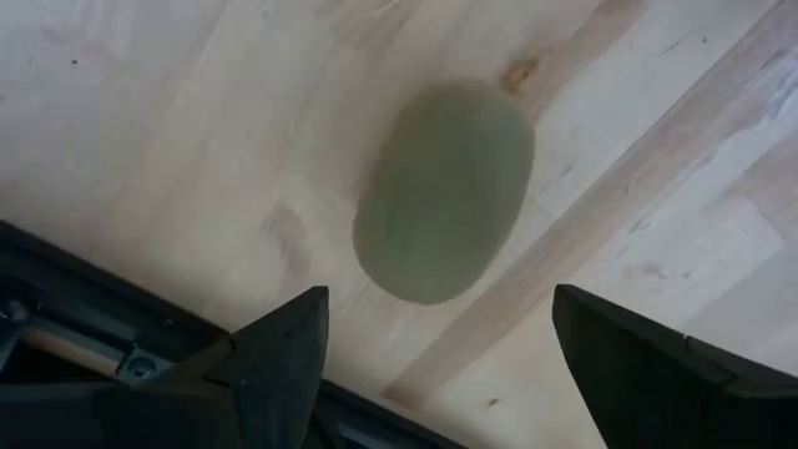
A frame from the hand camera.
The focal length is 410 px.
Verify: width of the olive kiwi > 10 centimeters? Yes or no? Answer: no
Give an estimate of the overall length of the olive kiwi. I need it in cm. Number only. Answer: 9
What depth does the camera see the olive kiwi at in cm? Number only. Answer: 14
